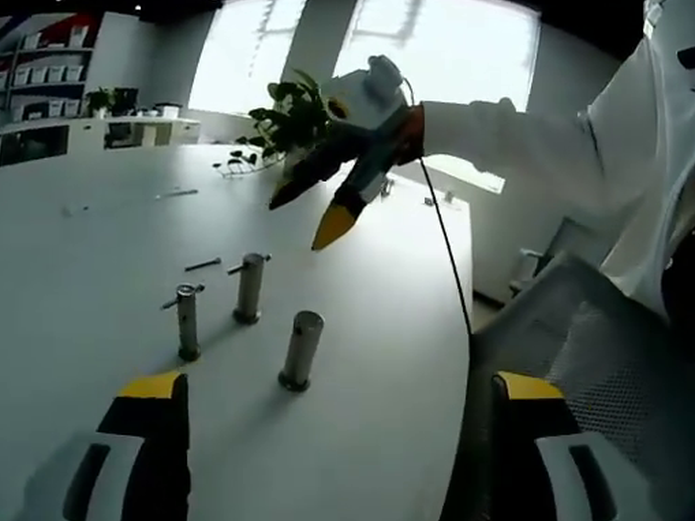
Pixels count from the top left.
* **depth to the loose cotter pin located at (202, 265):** 12.4 inches
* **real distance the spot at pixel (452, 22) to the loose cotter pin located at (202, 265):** 109.7 inches
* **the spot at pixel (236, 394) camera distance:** 7.2 inches
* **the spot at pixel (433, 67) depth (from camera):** 78.5 inches
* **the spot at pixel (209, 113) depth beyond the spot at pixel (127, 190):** 110.3 inches
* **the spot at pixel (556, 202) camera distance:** 73.5 inches
